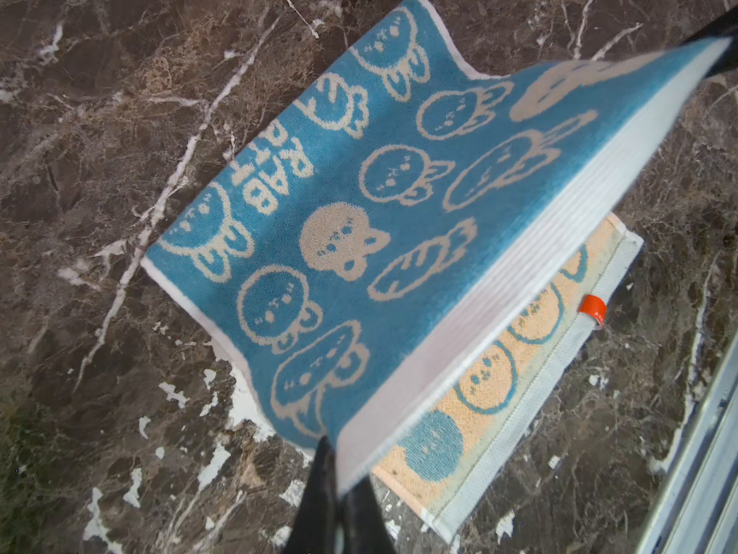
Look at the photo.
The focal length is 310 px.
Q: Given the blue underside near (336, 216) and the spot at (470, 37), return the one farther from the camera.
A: The spot at (470, 37).
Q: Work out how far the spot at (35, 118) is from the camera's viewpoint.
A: Approximately 18.3cm.
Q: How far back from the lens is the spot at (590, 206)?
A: Approximately 10.2cm.
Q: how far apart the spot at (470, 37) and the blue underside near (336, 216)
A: Approximately 18.5cm.
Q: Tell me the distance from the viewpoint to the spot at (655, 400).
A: Approximately 26.3cm.
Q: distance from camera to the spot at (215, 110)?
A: Approximately 21.0cm.
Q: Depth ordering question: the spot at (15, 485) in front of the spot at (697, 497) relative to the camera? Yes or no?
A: Yes.
